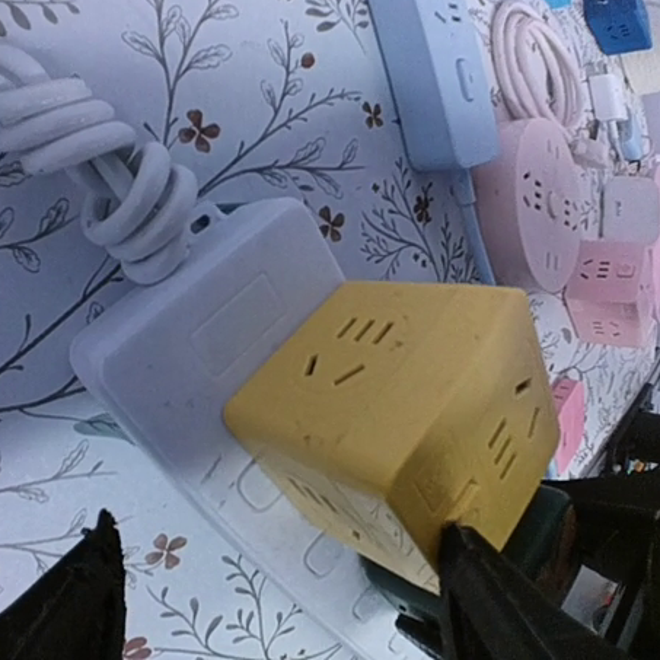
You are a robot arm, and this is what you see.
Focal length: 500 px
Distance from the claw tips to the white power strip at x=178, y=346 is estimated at 0.05m.
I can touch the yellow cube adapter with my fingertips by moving 0.02m to the right, 0.03m up and 0.01m forward.
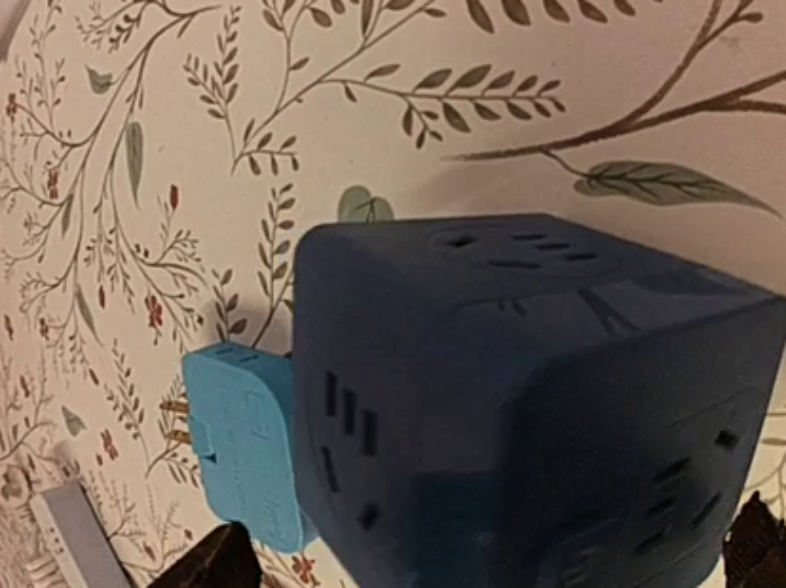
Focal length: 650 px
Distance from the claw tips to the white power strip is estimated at 0.33m.
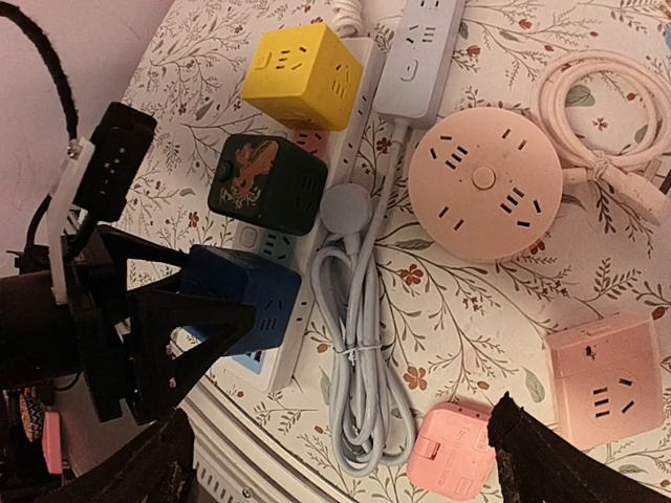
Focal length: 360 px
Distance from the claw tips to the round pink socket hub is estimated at 0.17m.
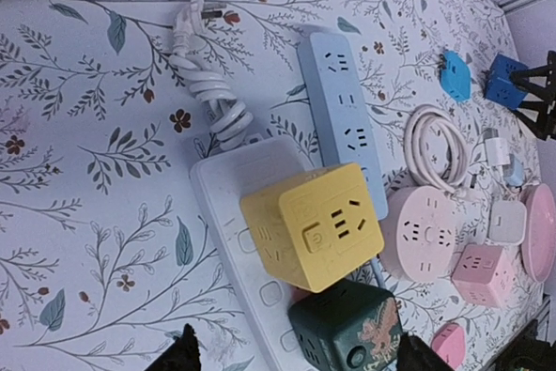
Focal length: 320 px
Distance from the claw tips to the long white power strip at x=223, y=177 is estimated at 0.14m.
